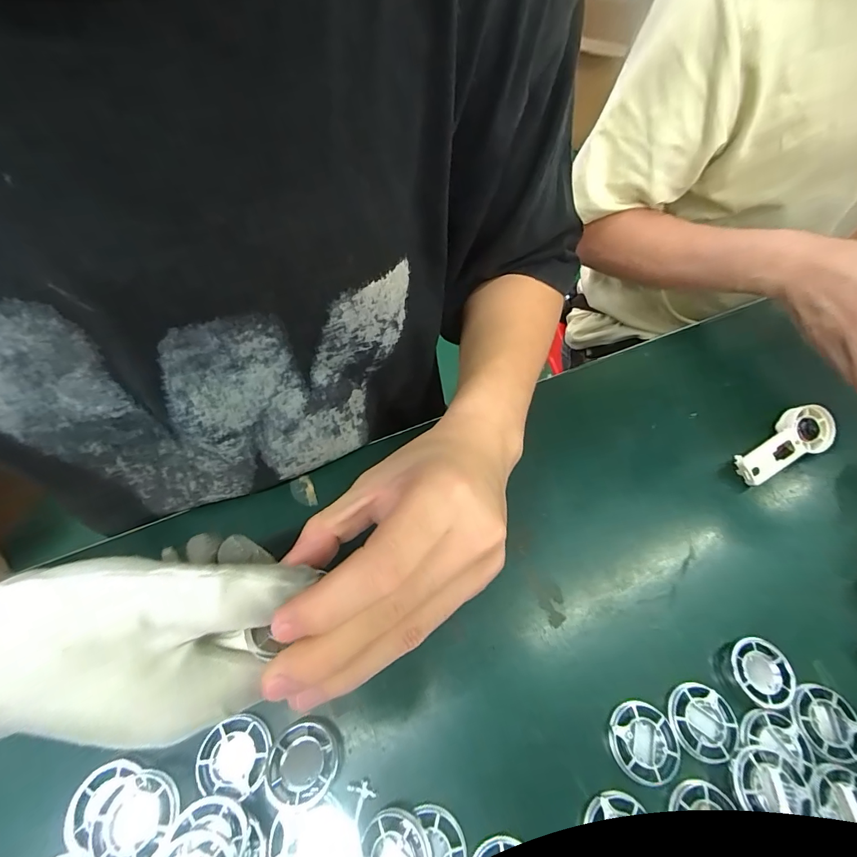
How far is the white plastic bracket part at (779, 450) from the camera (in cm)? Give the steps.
Opposite edges: (734, 468), (833, 417)
Actual span ≈ 9.3 cm
Span in pixels = √((833 − 734)² + (468 − 417)²) = 111 px
Focal length ≈ 410 px
Depth = focal length × actual span ÷ span in pixels = 410 × 9.3 ÷ 111 = 34.4 cm
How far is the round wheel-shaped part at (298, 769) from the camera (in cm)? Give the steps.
Opposite edges: (305, 718), (305, 809)
Actual span ≈ 5.0 cm
Span in pixels = 809 − 718 = 91 px
Depth = focal length × actual span ÷ span in pixels = 410 × 5.0 ÷ 91 = 22.5 cm
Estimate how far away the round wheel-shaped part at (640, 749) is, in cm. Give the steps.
Opposite edges: (644, 702), (644, 786)
Actual span ≈ 4.9 cm
Span in pixels = 786 − 702 = 84 px
Depth = focal length × actual span ÷ span in pixels = 410 × 4.9 ÷ 84 = 23.9 cm
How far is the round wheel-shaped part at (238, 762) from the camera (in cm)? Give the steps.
Opposite edges: (240, 715), (240, 800)
Actual span ≈ 4.7 cm
Span in pixels = 800 − 715 = 85 px
Depth = focal length × actual span ÷ span in pixels = 410 × 4.7 ÷ 85 = 22.7 cm
